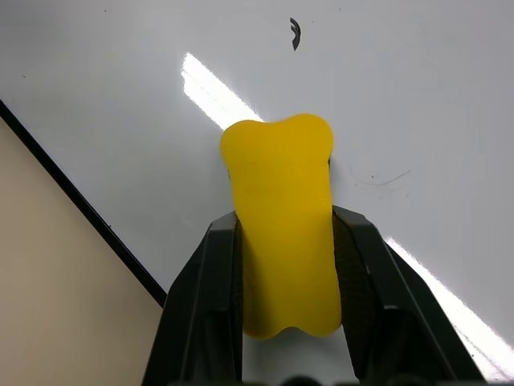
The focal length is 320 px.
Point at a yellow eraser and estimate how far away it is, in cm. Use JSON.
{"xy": [275, 160], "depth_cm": 9.4}
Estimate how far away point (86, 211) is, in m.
0.13
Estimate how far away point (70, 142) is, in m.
0.13
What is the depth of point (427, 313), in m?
0.06
